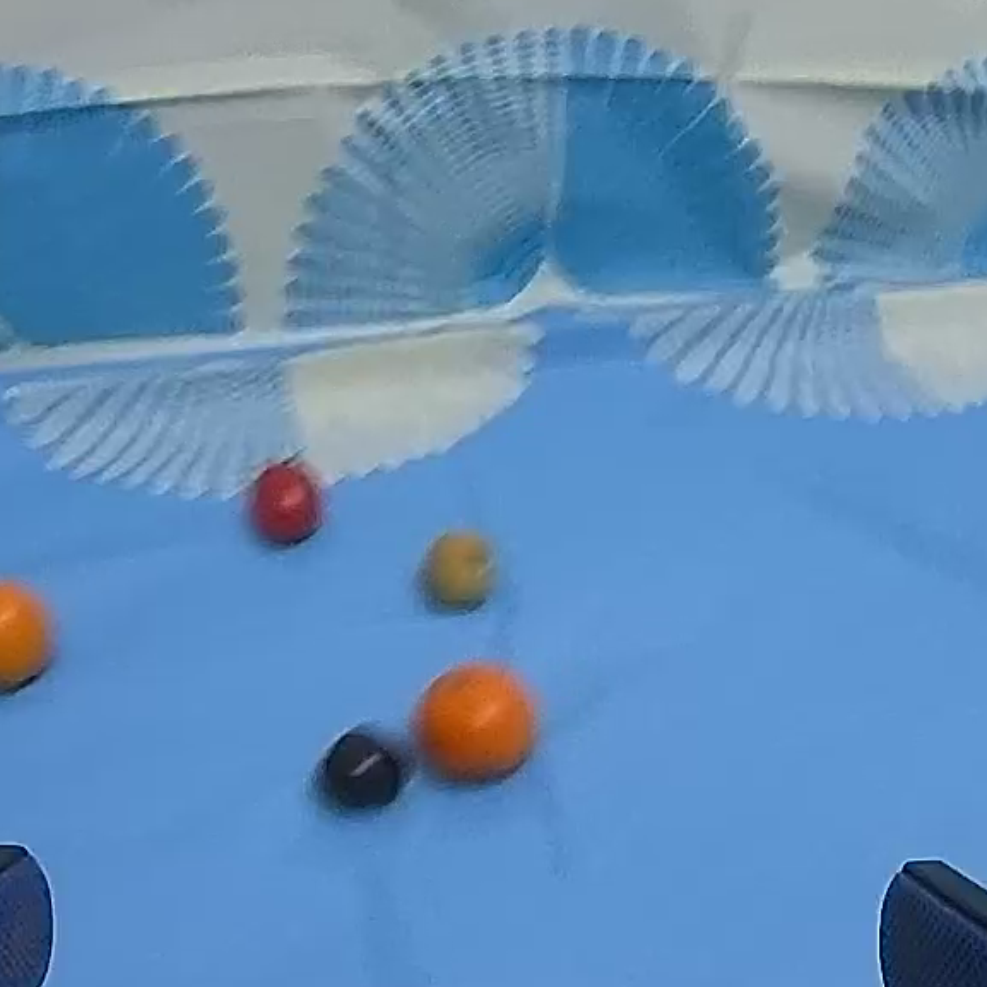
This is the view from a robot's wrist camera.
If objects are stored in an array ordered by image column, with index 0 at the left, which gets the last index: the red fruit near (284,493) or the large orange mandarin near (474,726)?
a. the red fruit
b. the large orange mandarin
b. the large orange mandarin
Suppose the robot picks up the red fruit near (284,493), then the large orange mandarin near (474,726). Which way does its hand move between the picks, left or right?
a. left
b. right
b. right
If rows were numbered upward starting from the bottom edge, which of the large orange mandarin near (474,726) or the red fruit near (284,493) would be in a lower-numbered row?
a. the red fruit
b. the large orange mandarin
b. the large orange mandarin
